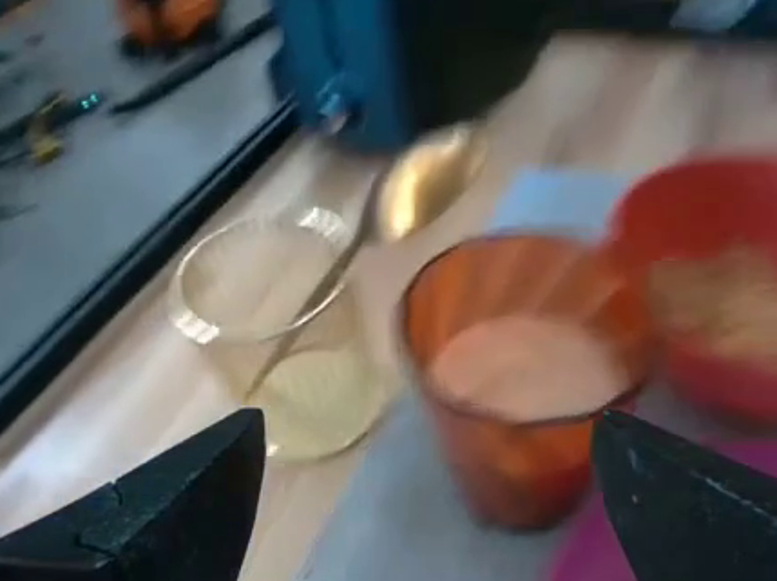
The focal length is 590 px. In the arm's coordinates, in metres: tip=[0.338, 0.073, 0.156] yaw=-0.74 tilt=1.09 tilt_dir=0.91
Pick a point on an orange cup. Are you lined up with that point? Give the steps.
Orange cup: at (527, 370)
Spot straight below the gripper: below the image
Gap right in the image ≈ 0.036 m
Gap up in the image ≈ 0.087 m
Image right, in the arm's axes = (cos(yaw), sin(yaw)) = (cos(-0.74), sin(-0.74)) = (0.738, -0.674)
Image up, in the arm's axes = (-sin(yaw), cos(yaw)) = (0.674, 0.738)
Move = gap right × image right + gap up × image up = 0.036 × (0.738, -0.674) + 0.087 × (0.674, 0.738) = (0.085, 0.040) m
Target = tip + move = (0.338, 0.073) + (0.085, 0.040) = (0.423, 0.113) m
Length of the move = √(0.085² + 0.040²) = 0.094 m
Lined up (within 0.02 m)? 0.094 ≥ 0.02, so no
